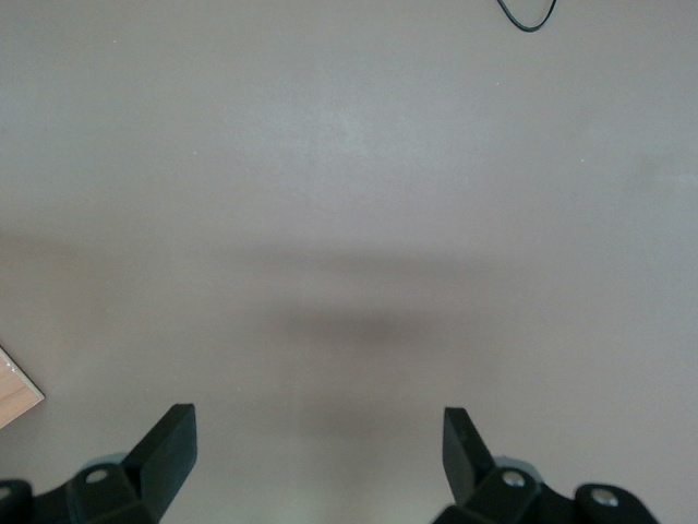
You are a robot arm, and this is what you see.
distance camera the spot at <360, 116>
Approximately 21.1in
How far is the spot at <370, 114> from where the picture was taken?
Approximately 21.1in
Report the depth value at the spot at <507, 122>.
Approximately 21.3in
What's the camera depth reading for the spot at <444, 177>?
Approximately 21.7in
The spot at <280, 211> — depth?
Approximately 22.0in
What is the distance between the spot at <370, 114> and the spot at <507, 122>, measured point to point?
Approximately 6.7in
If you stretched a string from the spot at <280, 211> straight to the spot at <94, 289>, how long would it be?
Approximately 10.7in
